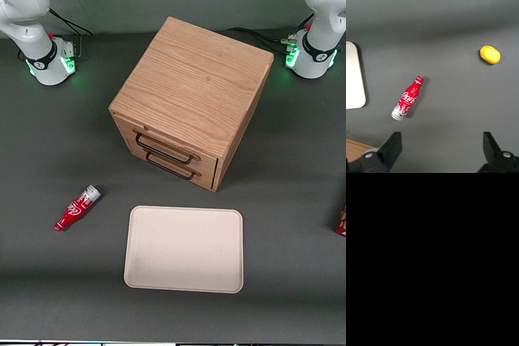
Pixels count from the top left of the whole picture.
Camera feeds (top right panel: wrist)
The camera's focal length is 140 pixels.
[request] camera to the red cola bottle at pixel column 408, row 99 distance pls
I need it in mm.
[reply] 532 mm.
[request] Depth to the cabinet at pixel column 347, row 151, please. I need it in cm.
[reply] 53.5 cm.
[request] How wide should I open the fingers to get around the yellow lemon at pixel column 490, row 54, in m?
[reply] 0.056 m.
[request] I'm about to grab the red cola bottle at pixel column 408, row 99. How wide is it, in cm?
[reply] 5.4 cm.
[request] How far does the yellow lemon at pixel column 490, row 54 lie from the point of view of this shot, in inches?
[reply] 20.2 in.
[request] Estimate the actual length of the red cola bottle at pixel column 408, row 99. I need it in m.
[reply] 0.194 m.
